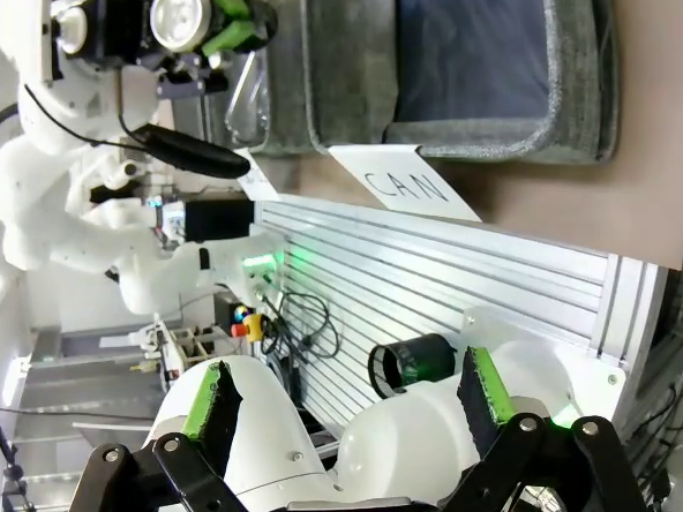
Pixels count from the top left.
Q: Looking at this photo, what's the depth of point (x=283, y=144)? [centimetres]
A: 52.5 cm or so.
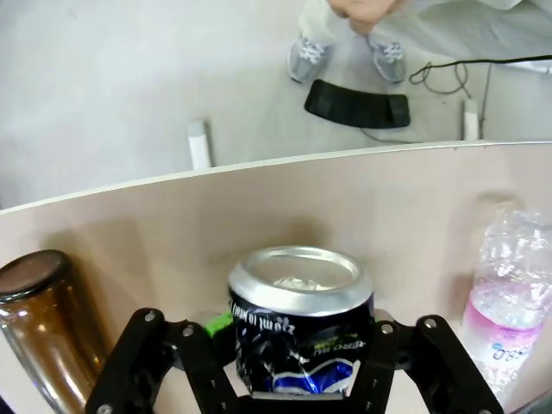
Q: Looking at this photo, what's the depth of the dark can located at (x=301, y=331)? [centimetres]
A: 9.6 cm or so.
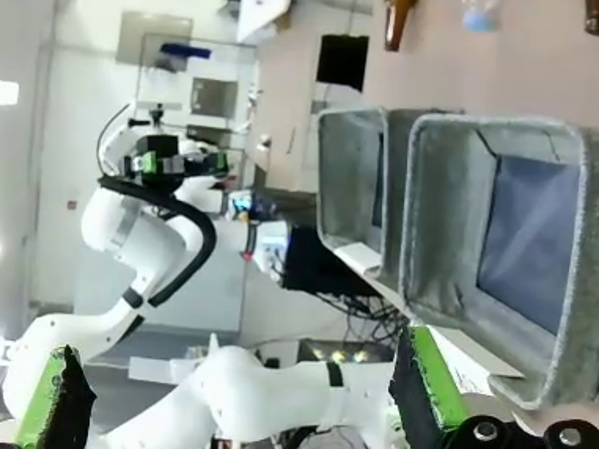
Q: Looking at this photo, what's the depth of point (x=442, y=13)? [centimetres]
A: 75.1 cm or so.
